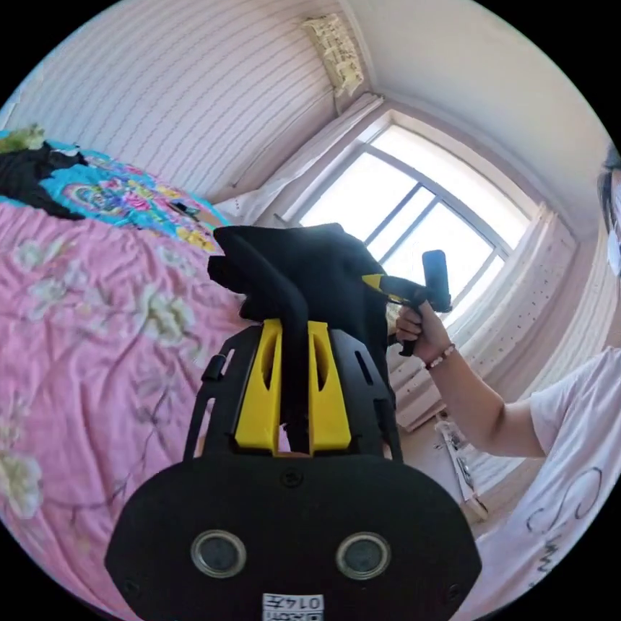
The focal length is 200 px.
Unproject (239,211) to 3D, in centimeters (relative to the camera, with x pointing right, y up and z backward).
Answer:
(-77.5, 109.9, -202.9)

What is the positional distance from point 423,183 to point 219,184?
228.6cm

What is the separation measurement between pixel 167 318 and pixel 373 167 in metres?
2.73

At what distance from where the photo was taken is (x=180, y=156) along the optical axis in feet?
4.28

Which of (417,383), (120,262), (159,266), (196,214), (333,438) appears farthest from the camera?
(417,383)

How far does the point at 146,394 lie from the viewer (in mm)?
258

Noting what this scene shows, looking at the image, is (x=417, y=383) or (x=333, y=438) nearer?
(x=333, y=438)

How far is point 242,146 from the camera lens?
1.65 metres

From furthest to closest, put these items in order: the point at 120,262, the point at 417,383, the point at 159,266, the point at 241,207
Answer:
the point at 241,207
the point at 417,383
the point at 159,266
the point at 120,262

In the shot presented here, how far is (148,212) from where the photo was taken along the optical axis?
728 mm

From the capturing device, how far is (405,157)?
1955 mm

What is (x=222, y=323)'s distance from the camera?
58.6cm

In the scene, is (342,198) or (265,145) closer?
(265,145)

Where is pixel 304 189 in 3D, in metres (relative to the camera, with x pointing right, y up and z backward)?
(-0.058, 1.411, -2.148)

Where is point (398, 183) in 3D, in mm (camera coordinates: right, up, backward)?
(1058, 1507, -2027)

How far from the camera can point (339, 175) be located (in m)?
2.20

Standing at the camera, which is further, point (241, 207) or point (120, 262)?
point (241, 207)

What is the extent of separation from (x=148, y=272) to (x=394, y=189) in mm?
2519

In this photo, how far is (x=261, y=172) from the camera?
2.06 metres

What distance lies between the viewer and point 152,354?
12.94 inches

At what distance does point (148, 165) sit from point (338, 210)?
206.0 cm

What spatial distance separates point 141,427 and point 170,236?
82.7 cm

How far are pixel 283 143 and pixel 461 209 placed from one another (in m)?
2.13
